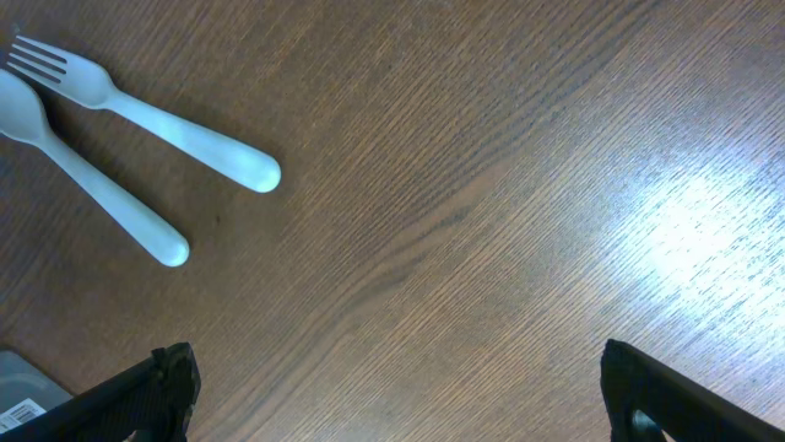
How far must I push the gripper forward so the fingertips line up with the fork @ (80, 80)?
16.3 centimeters
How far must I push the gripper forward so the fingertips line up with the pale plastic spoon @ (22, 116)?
15.9 centimeters
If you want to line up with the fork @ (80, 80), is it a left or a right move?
Left
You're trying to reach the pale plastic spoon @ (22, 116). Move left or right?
Left
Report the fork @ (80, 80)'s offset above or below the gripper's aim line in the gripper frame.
Up: 5.0 centimeters
